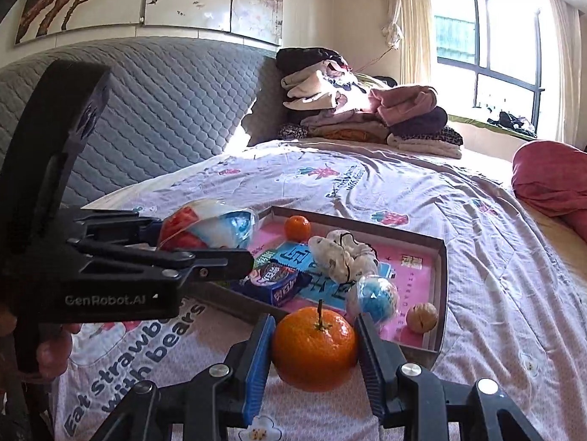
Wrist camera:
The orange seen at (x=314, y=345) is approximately 3.7 cm in width.
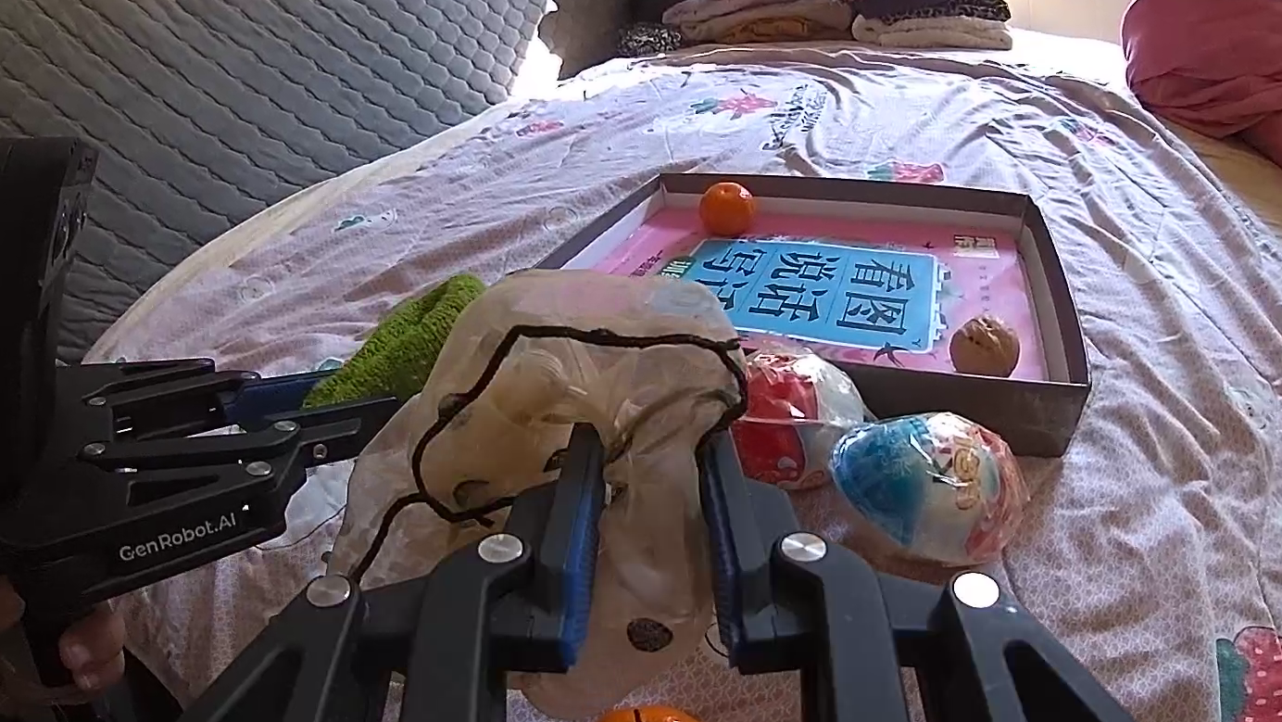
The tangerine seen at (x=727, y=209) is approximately 4.2 cm in width.
